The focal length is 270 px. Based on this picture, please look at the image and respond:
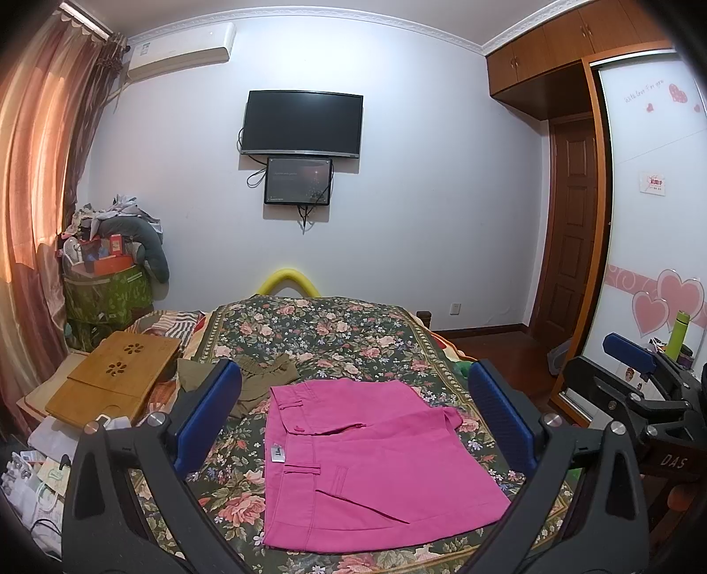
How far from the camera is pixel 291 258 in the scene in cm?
170.0

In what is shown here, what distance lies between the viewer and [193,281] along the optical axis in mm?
1601

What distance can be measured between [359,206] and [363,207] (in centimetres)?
2.4

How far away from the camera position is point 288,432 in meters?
0.386

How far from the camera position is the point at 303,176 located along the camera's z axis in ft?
4.941

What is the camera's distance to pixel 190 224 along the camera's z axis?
4.943 ft

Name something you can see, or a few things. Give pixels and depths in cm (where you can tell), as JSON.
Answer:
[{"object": "bed", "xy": [309, 326], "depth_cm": 92.1}, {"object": "pants", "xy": [371, 459], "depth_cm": 32.8}, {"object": "wooden tray", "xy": [116, 382]}]

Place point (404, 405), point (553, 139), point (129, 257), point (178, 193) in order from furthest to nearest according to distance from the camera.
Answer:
point (553, 139)
point (178, 193)
point (129, 257)
point (404, 405)

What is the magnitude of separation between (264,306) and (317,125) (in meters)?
1.153

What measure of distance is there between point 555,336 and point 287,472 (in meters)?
2.413

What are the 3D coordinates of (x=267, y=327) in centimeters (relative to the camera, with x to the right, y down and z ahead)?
(-29.6, 14.6, 88.4)

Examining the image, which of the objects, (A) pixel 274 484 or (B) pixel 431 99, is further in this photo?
(B) pixel 431 99

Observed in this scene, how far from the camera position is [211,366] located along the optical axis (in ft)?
2.092

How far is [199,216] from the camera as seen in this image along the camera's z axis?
1.506m

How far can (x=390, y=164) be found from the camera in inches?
65.25

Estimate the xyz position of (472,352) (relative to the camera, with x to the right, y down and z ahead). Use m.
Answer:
(0.908, 0.524, 1.918)

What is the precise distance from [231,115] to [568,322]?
2930 mm

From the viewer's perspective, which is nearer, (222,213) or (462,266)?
(222,213)
